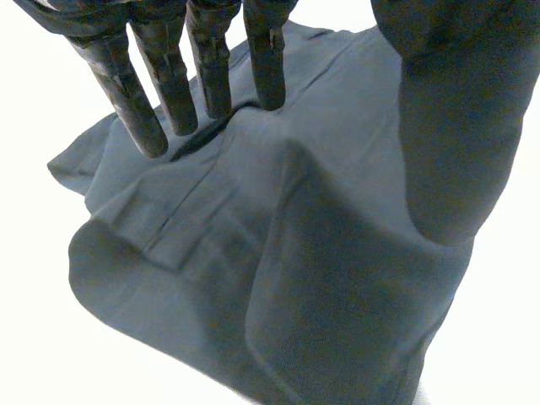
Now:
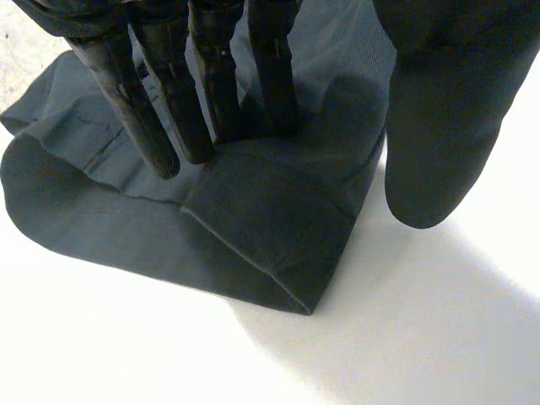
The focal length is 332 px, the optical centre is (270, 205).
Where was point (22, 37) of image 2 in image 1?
[66, 86]
